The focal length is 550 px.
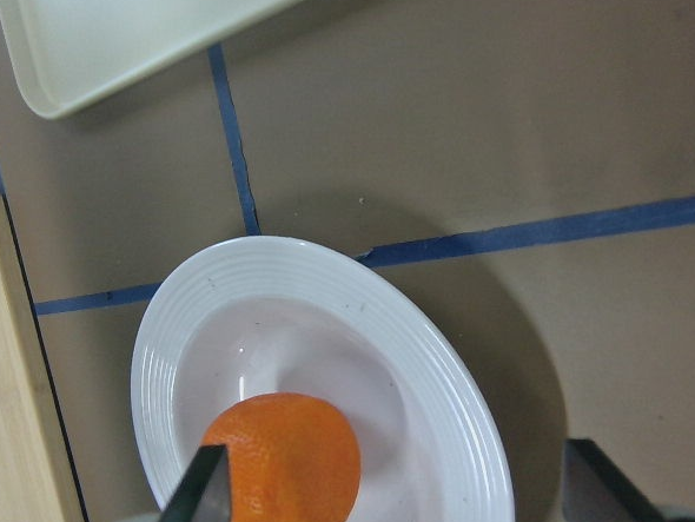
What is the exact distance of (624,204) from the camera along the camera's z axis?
20.5cm

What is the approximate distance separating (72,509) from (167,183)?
29.8 centimetres

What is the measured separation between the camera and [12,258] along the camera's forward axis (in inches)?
16.82

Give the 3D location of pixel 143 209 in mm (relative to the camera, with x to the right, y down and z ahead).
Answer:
(-128, -32, 344)

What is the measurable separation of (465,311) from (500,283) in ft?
0.07

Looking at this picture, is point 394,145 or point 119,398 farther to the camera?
point 119,398

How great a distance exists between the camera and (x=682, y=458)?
0.21 m

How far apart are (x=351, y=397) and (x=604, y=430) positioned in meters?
0.12

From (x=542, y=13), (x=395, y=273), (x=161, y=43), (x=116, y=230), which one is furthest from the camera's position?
(x=116, y=230)

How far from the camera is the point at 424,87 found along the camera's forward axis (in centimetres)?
23.6

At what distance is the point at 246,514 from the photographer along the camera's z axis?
9.21 inches

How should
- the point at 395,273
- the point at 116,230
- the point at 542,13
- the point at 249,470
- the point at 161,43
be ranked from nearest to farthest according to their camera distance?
the point at 542,13 → the point at 249,470 → the point at 395,273 → the point at 161,43 → the point at 116,230

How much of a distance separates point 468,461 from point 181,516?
141 millimetres

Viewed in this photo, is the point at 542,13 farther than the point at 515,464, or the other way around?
the point at 515,464

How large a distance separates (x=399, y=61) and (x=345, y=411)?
17.5cm

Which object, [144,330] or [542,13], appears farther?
[144,330]

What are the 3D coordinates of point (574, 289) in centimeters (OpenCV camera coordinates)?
(9.1, 1.1, 22.0)

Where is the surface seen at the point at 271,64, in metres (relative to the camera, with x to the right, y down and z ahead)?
(-0.038, -0.099, 0.274)

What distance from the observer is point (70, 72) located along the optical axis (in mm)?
350

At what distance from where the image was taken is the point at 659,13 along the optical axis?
0.618 feet

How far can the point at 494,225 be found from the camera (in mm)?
232

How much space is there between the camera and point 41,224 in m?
0.40

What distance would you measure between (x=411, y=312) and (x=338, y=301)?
0.04 meters
